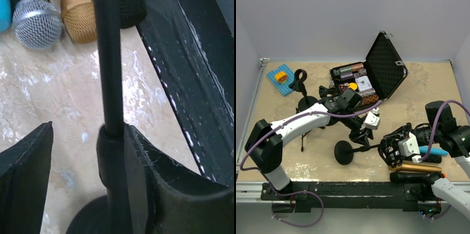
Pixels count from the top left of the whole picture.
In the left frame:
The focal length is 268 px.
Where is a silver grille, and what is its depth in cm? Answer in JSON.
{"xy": [28, 1], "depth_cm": 26.9}
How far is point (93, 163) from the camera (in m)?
0.290
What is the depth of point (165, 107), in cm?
31.6
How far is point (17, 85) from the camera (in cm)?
29.3
